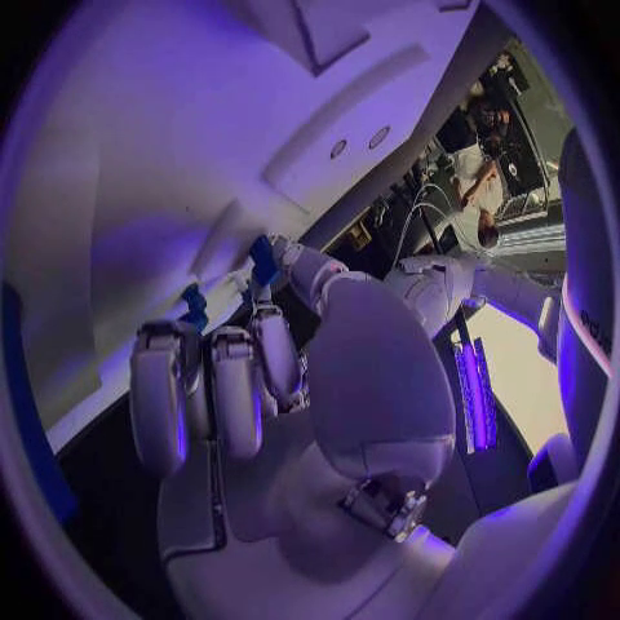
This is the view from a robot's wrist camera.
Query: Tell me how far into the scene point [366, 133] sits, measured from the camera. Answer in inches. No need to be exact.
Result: 4 inches.
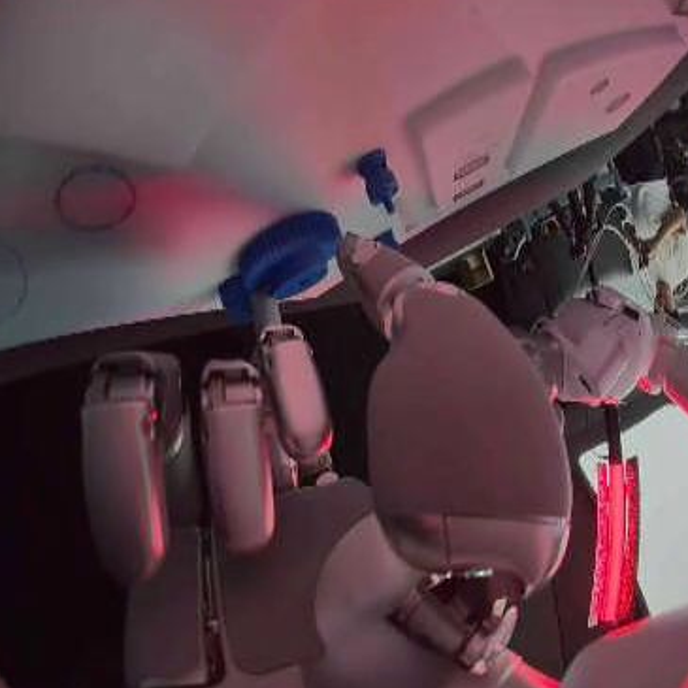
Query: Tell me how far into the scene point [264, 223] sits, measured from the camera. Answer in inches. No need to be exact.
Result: 4 inches.
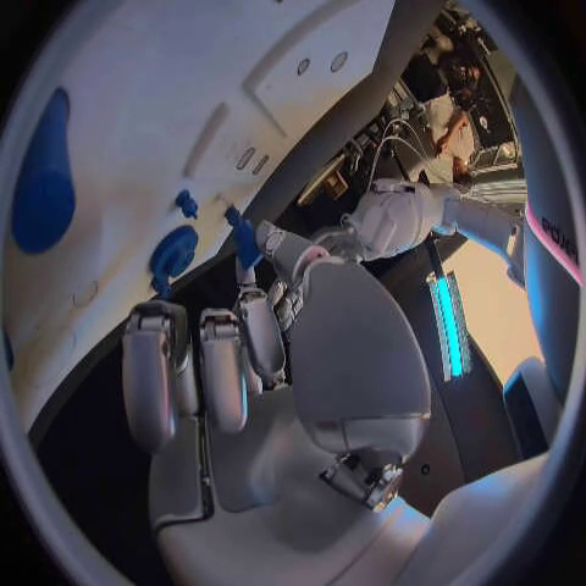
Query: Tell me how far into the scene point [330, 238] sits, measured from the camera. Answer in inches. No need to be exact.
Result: 9 inches.
